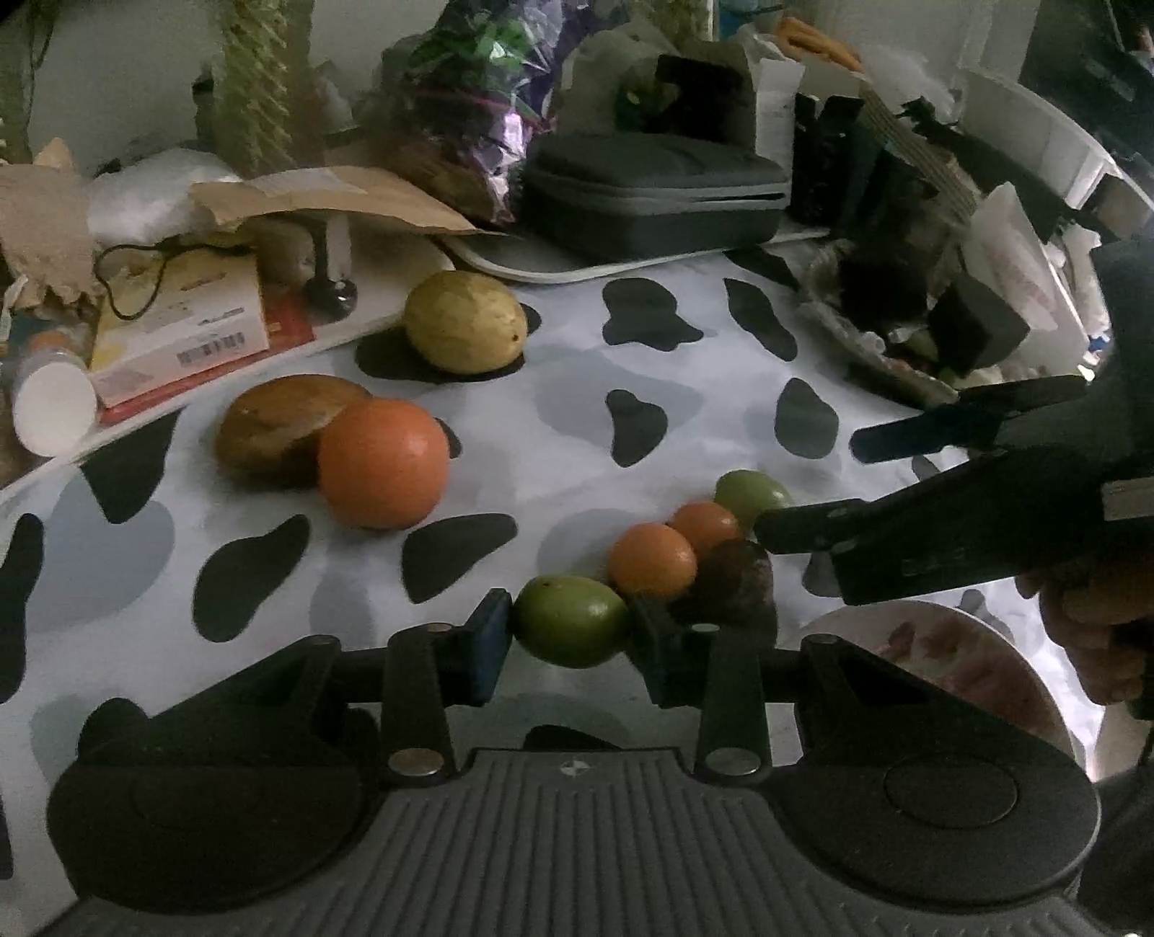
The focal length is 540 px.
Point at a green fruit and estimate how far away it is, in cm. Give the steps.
Pixel: (567, 619)
Opposite edges: (571, 576), (571, 667)
Apparent size = 667 - 576 = 91 px
True size ~ 2.6 cm
Distance from the camera = focal length * true size / apparent size = 540 * 2.6 / 91 = 15.4 cm
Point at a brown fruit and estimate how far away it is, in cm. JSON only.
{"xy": [270, 431], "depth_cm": 18.9}
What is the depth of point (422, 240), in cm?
33.8
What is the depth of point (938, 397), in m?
0.29
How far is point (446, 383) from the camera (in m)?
0.26
